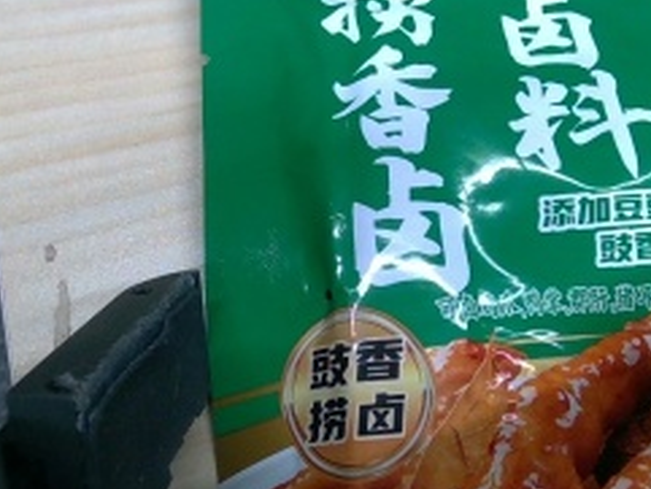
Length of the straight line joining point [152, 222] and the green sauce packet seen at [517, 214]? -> 2.7 in or so.
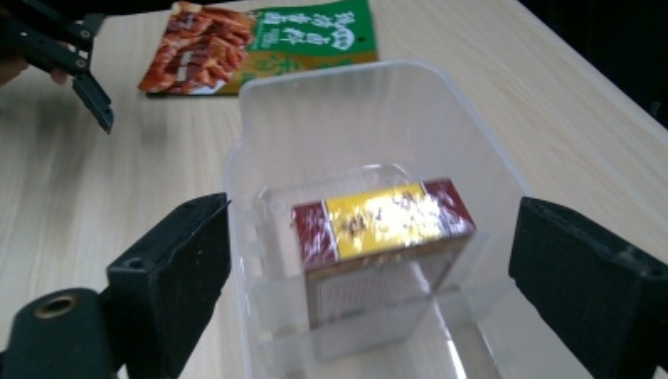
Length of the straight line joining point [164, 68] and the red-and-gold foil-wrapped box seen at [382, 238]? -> 13.2 in or so.
